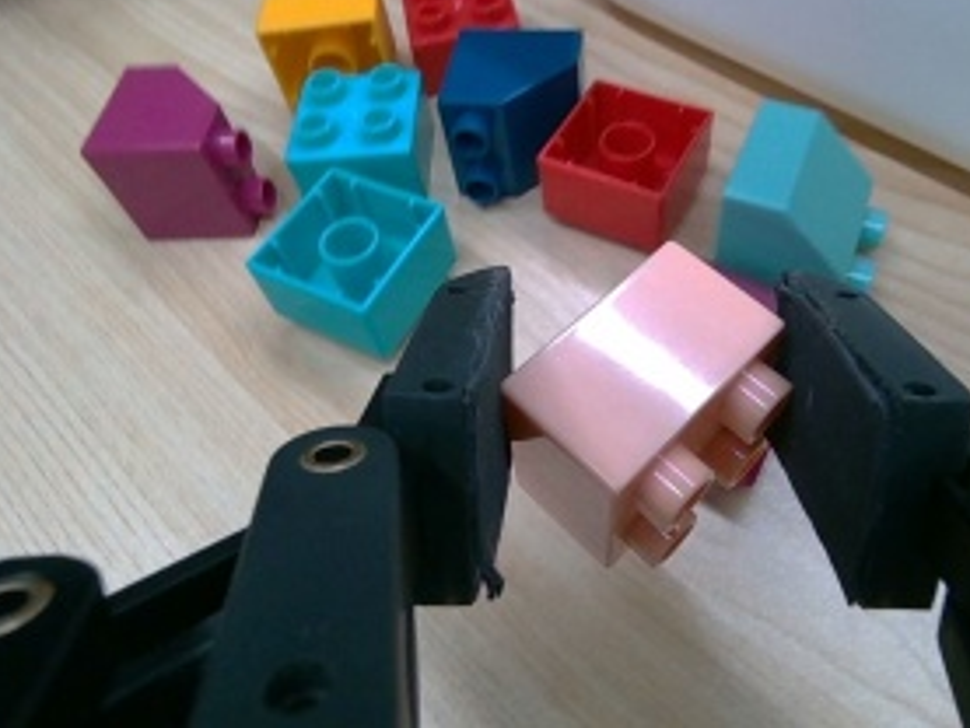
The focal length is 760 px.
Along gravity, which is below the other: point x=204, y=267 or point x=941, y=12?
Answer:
point x=204, y=267
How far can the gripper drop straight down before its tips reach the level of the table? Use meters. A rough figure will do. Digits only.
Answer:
0.05
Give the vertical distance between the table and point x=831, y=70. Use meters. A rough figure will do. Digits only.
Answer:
0.02
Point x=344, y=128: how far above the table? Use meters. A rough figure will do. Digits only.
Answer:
0.02
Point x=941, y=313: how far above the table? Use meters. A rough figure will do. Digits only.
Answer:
0.00
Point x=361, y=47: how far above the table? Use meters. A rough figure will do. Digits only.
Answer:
0.02
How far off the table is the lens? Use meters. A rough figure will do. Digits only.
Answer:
0.14
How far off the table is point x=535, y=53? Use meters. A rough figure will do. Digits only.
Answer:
0.03
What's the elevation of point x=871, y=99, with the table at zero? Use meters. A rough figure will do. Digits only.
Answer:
0.02
